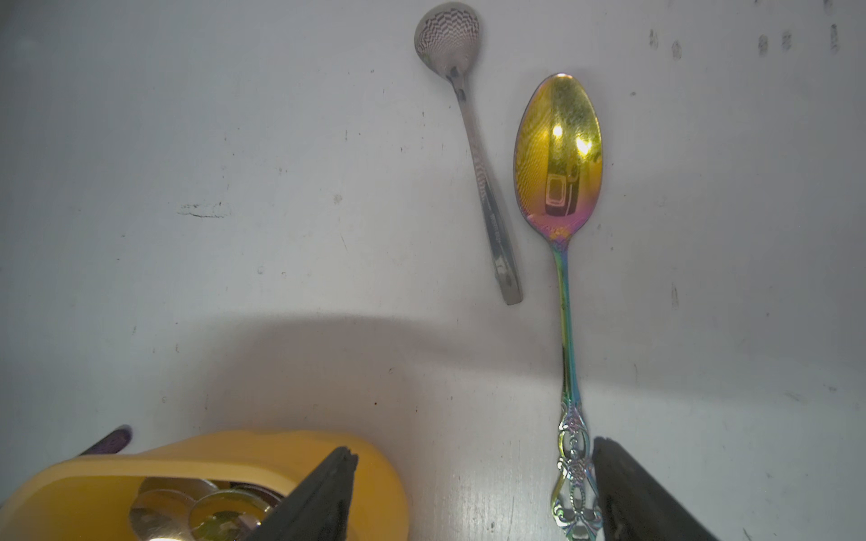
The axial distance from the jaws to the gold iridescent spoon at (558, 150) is 9.6 centimeters.
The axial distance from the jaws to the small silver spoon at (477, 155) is 12.1 centimeters.
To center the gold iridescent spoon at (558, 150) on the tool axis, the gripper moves 4.8 centimeters right and 7.6 centimeters up.
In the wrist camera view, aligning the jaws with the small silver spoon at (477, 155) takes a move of 1.1 centimeters right and 7.2 centimeters up.
